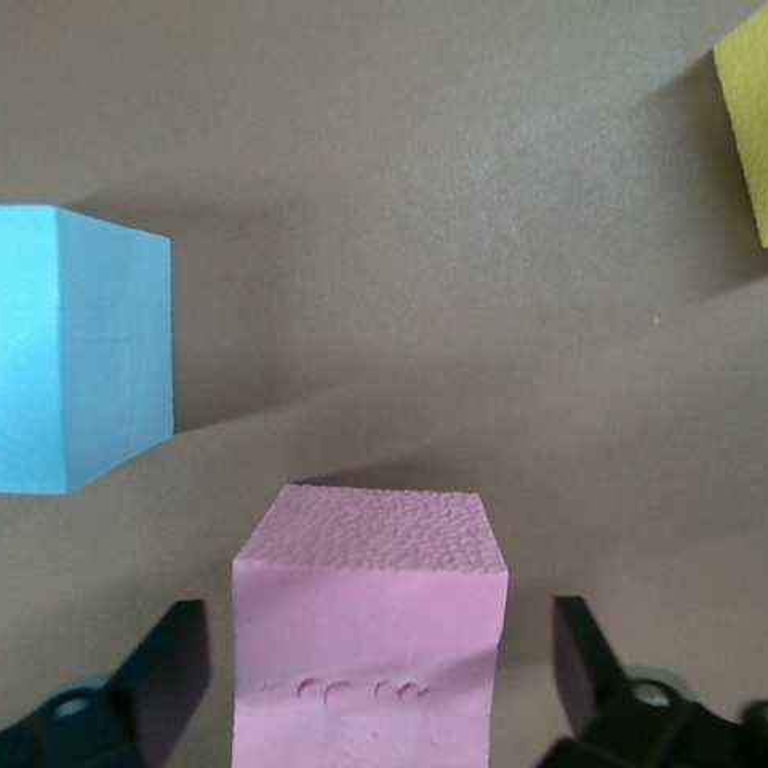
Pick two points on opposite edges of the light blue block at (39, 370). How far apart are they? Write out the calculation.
Physical span ≈ 5.9 cm
Edges: (39, 205), (39, 492)
Span in the image = 492 − 205 = 287 px
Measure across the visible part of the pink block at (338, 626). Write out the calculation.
Physical span ≈ 5.9 cm
Edges: (234, 626), (501, 626)
Span in the image = 501 − 234 = 267 px
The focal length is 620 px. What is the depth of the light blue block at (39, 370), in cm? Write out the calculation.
Depth = focal length × physical span / span in the image = 620 × 5.9 / 287 = 12.7 cm
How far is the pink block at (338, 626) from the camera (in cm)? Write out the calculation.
Depth = focal length × physical span / span in the image = 620 × 5.9 / 267 = 13.7 cm
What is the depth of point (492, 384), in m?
0.189
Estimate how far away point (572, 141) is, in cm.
17.9
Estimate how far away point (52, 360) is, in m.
0.126
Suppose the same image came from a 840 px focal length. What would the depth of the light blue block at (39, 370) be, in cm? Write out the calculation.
Depth = focal length × physical span / span in the image = 840 × 5.9 / 287 = 17.3 cm
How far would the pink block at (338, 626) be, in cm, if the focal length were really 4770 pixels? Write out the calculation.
Depth = focal length × physical span / span in the image = 4770 × 5.9 / 267 = 105.4 cm
